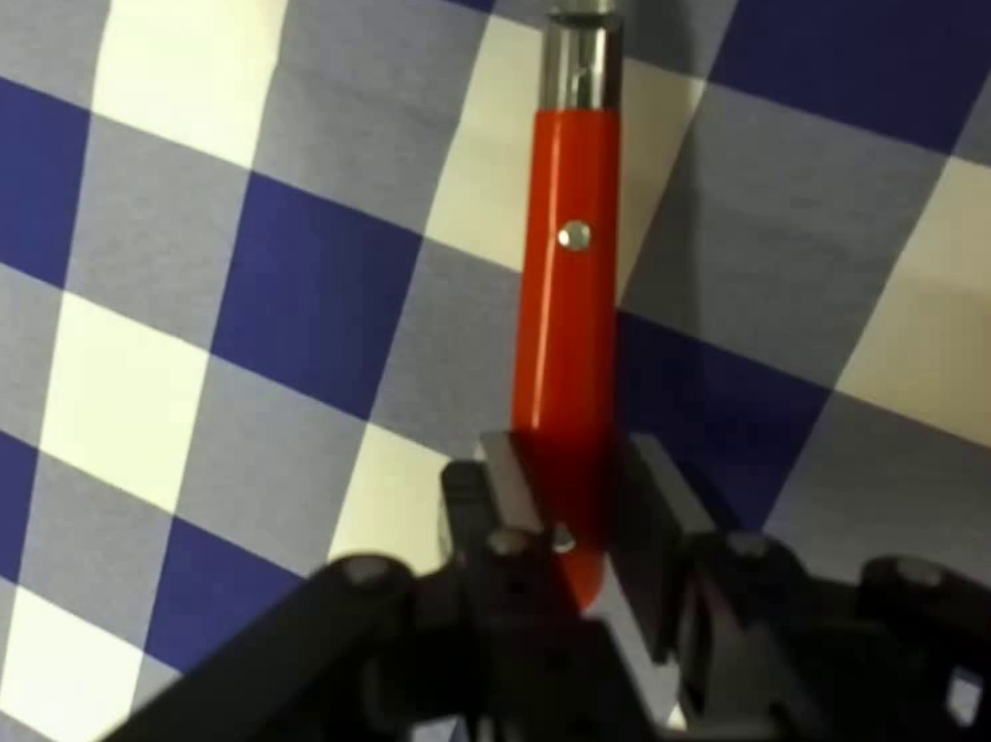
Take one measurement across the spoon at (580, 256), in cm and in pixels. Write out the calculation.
Real size: about 1.5 cm
Edge pixels: (523, 255), (617, 258)
Size in the image = sqrt((617 - 523)^2 + (258 - 255)^2) = 94 px
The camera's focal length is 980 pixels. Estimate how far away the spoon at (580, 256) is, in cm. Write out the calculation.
Depth = focal length * real size / size in the image = 980 * 1.5 / 94 = 15.6 cm
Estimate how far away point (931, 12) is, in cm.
15.8
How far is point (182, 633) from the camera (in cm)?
25.7
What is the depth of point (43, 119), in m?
0.228
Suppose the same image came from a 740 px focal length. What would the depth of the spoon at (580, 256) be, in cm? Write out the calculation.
Depth = focal length * real size / size in the image = 740 * 1.5 / 94 = 11.8 cm
